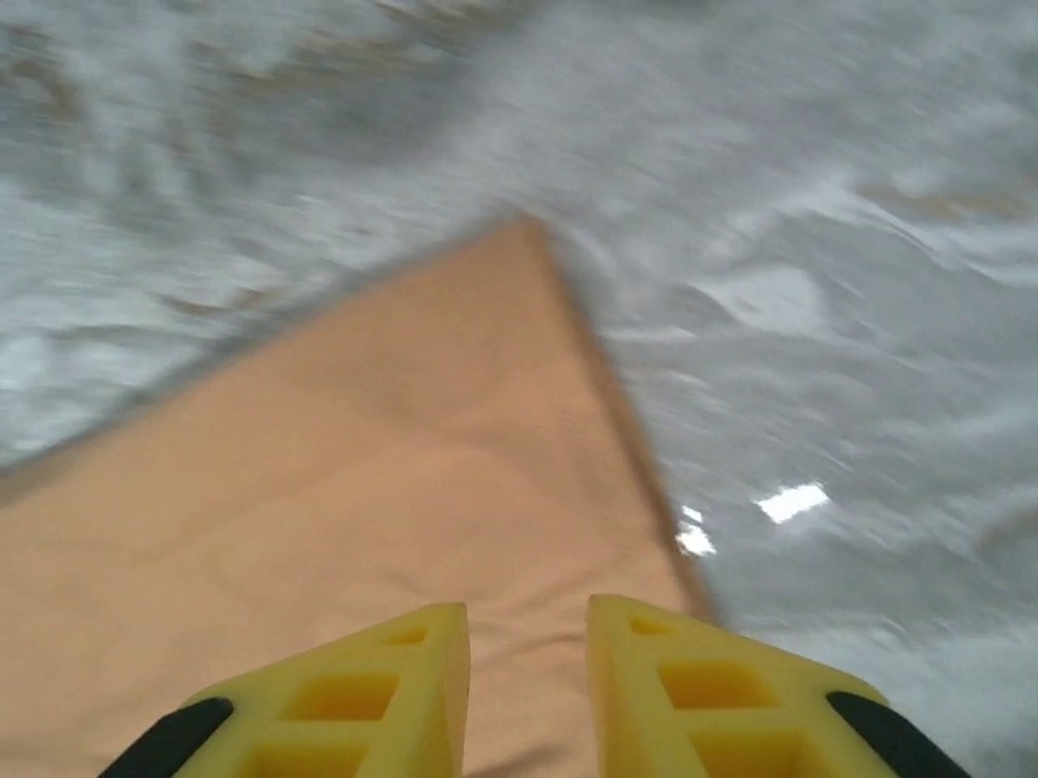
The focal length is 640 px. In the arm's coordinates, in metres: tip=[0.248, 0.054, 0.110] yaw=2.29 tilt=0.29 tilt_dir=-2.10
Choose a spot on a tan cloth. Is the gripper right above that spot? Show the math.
Tan cloth: pixel (430, 444)
Spot straight below the gripper: (556, 451)
Gap right in the image ~ -0.039 m
Gap up in the image ~ 0.002 m
Image right, in the arm's axes = (cos(yaw), sin(yaw)) = (cos(2.29), sin(2.29)) = (-0.659, 0.752)
Image up, in the arm's axes = (-sin(yaw), cos(yaw)) = (-0.752, -0.659)
Move = gap right * image right + gap up * image up = -0.039 * (-0.659, 0.752) + 0.002 * (-0.752, -0.659) = (0.024, -0.031) m
New position = tip + move = (0.248, 0.054) + (0.024, -0.031) = (0.272, 0.023) m
Length of the move = sqrt(0.024**2 + (-0.031)**2) = 0.039 m
Lined up (within 0.02 m)? 0.039 >= 0.02, so no
